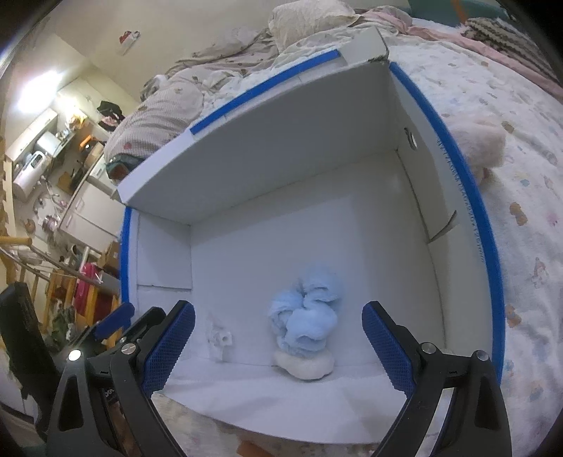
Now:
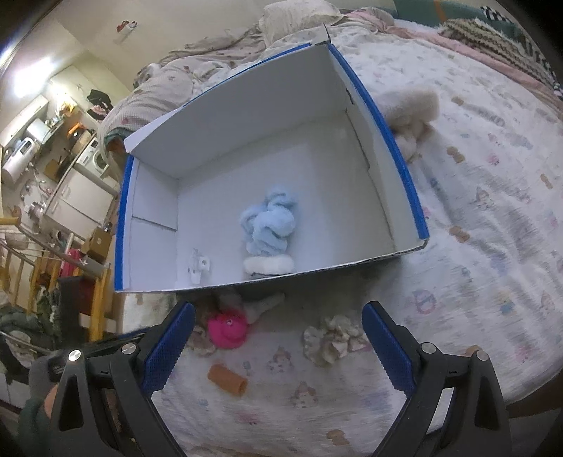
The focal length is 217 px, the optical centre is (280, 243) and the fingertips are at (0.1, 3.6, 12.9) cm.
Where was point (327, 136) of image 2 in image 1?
[375, 187]
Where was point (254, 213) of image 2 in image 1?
[287, 308]
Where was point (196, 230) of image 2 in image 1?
[214, 295]
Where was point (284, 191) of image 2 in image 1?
[325, 282]
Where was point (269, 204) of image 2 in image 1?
[306, 297]
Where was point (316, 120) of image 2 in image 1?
[360, 160]
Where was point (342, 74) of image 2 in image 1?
[409, 107]
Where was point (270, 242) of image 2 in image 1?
[307, 347]
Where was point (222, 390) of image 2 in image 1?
out of view
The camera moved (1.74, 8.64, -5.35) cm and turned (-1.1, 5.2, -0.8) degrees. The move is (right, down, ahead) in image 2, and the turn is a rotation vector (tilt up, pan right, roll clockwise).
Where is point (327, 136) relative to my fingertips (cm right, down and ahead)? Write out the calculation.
Same point in image 1: (375, 187)
Lens distortion: too large to triangulate
Depth: about 26.7 cm
Right of the camera: about 6.5 cm
Down from the camera: about -14.8 cm
From the fingertips = (right, down, depth) - fingertips = (6.5, -14.8, 26.7) - (0.1, 3.6, 12.9) = (6.4, -18.4, 13.8) cm
Would closing now pinch that exact spot? no
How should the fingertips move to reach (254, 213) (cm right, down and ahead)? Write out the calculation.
Same point in image 1: (287, 308)
Lens distortion: small
Corrected for the turn = (287, 308) rotated by (1.1, -5.2, 0.8) degrees = (266, 304)
Parallax in y = 304 - 213 = 91 px
Pixels from centre = 304 - 243 = 61 px
Depth = (focal length * move down - pixels from centre * move ahead) / parallax = (217 * 8.64 - 61 * (-5.35)) / 91 = (1874.88 - (-326.35)) / 91 = 2201.23 / 91 = 24.2 cm
Right of the camera = (x - centre x) * depth / focal length = (254 - 280) * 24.2 / 217 = -2.9 cm
Down from the camera = (y - centre y) * depth / focal length = (213 - 243) * 24.2 / 217 = -3.3 cm
From the fingertips = (right, down, depth) - fingertips = (-2.9, -3.3, 24.2) - (0.1, 3.6, 12.9) = (-3.0, -6.9, 11.3) cm
Would closing now pinch that exact spot? no
